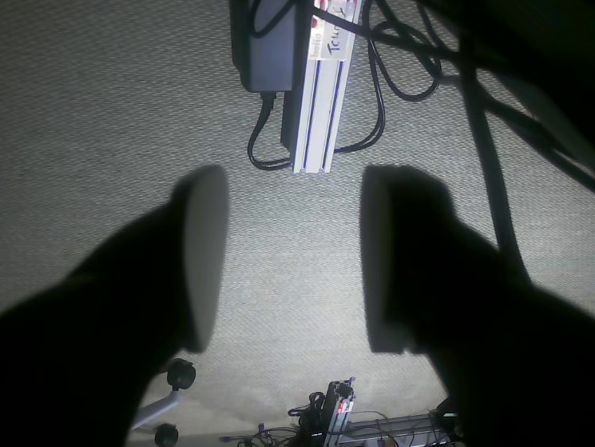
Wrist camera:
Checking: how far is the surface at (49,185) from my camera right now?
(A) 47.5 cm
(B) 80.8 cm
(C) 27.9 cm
A
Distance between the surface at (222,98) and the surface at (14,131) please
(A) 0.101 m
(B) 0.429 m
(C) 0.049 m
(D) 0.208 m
D
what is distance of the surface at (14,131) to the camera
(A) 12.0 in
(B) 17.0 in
B
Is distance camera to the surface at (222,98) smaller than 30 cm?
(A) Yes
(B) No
B
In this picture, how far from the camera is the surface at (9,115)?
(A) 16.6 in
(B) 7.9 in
A
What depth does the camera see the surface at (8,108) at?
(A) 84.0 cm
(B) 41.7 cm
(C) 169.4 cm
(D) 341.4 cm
B
